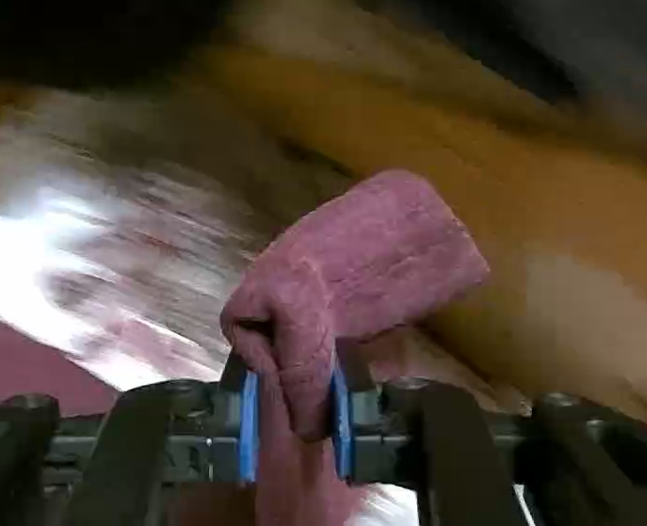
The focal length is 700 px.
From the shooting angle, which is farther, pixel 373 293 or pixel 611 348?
pixel 611 348

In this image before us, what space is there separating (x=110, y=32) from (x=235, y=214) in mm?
128

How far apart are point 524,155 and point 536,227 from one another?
34 mm

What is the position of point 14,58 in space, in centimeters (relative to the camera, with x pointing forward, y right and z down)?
(26.3, -13.0, -8.4)

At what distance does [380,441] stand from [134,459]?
3.6cm

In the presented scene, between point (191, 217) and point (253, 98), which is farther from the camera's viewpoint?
point (253, 98)

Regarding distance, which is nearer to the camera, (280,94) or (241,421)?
(241,421)

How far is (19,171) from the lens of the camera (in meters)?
0.36

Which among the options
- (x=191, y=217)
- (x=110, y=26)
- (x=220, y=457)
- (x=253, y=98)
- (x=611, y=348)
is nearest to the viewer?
(x=220, y=457)

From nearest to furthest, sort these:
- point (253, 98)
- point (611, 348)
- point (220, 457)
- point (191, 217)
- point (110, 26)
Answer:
point (220, 457)
point (110, 26)
point (611, 348)
point (191, 217)
point (253, 98)

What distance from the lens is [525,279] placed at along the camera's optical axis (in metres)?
0.33

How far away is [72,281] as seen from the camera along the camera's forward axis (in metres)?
0.31

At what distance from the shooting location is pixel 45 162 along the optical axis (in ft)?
1.18

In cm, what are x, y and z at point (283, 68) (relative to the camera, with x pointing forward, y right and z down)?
(43.7, -2.5, -12.5)

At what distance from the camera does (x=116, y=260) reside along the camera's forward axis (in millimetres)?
327

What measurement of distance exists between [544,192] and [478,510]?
0.26 metres

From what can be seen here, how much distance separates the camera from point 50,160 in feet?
1.19

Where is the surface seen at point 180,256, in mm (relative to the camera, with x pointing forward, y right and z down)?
(340, -71, -3)

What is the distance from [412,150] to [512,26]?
0.14 metres

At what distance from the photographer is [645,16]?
0.18 metres

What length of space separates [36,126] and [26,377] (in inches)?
6.59

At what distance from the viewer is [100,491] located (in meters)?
0.07

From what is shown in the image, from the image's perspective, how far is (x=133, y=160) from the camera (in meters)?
0.36
